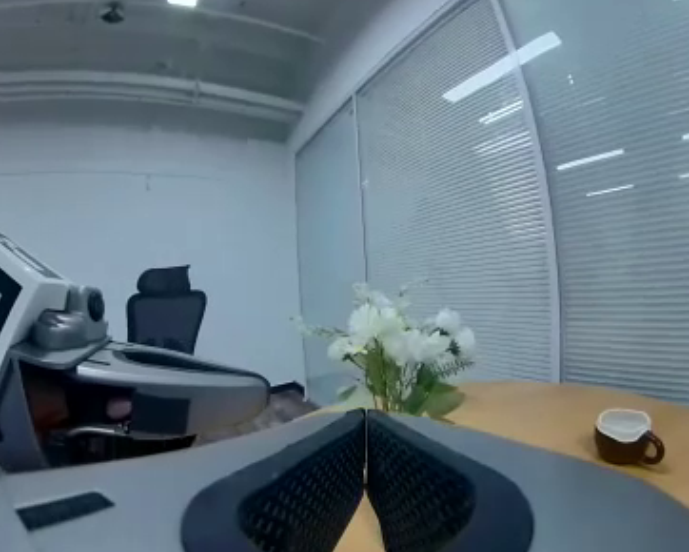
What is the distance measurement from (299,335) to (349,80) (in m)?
2.14

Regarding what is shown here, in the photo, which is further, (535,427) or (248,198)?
(248,198)

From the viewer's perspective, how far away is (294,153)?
2617 millimetres

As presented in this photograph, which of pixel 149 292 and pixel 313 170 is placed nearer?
pixel 149 292

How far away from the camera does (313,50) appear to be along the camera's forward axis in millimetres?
2285

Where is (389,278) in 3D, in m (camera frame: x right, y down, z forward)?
(0.236, 0.015, 1.501)

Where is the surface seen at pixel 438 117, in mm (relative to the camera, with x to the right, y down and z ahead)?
(418, -725, 1158)

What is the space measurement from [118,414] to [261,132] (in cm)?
304.2

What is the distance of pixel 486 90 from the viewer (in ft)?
3.06

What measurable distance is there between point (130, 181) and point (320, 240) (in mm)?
1754

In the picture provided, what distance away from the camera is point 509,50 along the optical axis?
0.82 m

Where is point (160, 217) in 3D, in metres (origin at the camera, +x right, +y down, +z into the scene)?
(-1.571, -0.488, 2.232)

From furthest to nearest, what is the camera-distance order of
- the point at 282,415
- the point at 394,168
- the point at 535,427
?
1. the point at 282,415
2. the point at 394,168
3. the point at 535,427

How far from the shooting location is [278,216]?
2.64 m

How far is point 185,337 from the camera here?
54.60 inches

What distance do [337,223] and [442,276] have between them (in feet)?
3.22

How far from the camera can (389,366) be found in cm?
29.3

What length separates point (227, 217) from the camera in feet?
8.10

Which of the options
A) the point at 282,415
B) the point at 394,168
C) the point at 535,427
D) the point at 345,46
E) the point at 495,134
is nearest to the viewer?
the point at 535,427

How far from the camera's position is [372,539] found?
28.2cm

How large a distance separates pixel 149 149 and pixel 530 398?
3093 millimetres

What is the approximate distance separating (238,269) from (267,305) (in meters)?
0.41

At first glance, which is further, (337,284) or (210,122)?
(210,122)
